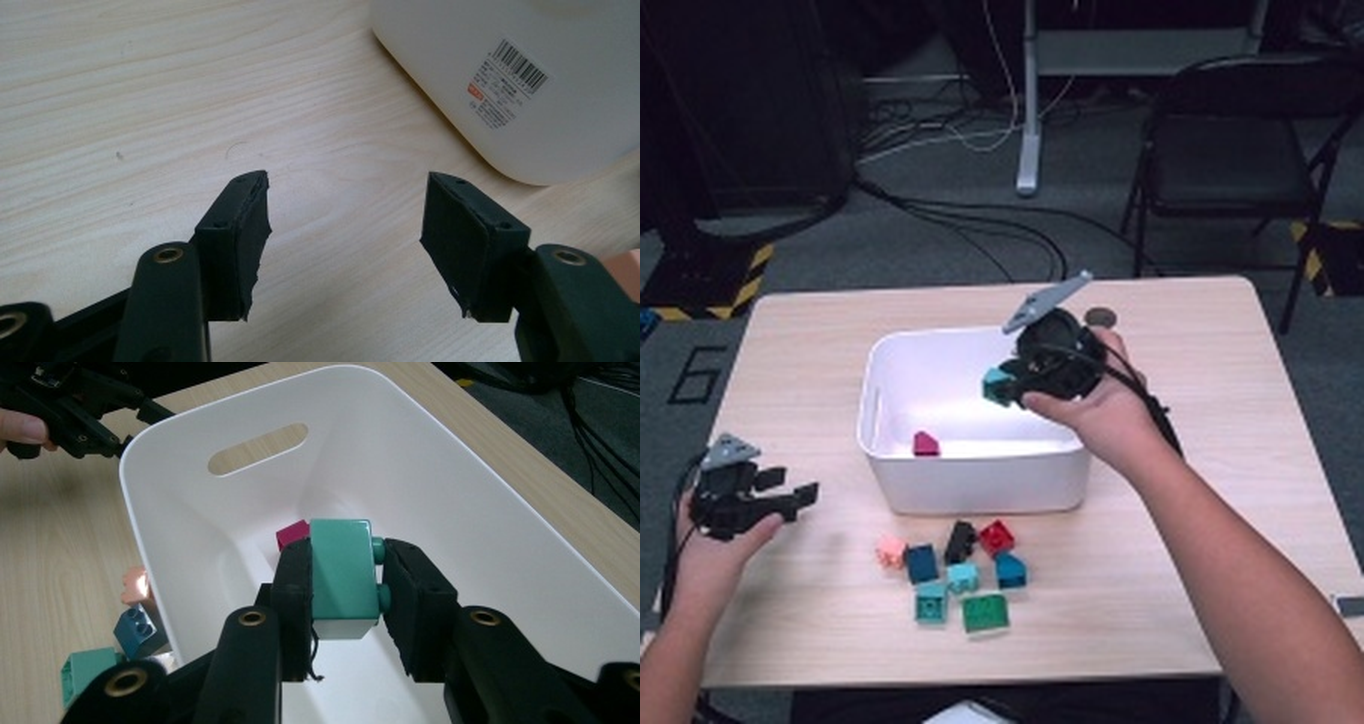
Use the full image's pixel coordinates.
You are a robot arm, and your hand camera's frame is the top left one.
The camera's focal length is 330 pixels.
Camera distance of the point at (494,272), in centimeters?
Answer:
7.3 centimeters
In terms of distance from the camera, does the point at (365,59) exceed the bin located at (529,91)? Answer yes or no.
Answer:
Yes
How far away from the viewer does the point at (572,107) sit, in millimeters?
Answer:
124 millimeters
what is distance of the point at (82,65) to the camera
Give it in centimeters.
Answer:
19.2 centimeters
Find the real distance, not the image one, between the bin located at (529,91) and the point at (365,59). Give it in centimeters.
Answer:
11.0 centimeters
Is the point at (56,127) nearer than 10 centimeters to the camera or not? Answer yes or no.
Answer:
No
